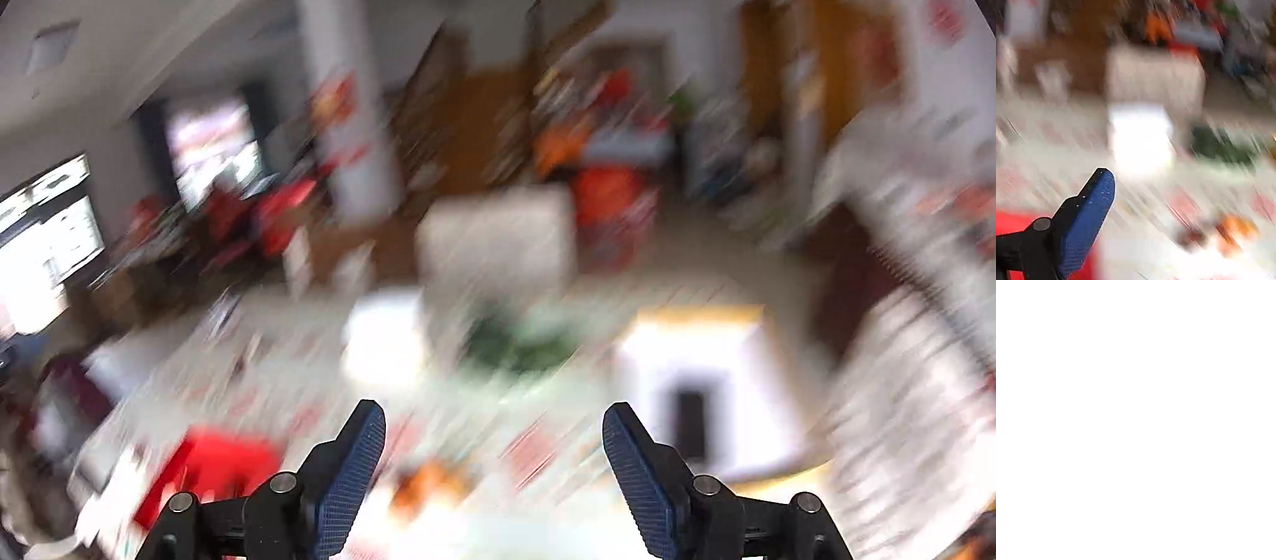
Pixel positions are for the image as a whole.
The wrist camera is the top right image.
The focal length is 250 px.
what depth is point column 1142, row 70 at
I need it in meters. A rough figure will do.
Its depth is about 1.05 m.
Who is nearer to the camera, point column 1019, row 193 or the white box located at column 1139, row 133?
Point column 1019, row 193 is closer to the camera.
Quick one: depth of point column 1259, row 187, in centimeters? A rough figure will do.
I'd estimate 56 cm.
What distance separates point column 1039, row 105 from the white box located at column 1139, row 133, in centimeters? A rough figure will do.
Best guess: 40 cm.
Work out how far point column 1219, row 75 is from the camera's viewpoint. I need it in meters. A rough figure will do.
Estimated at 4.01 m.
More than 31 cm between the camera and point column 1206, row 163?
yes
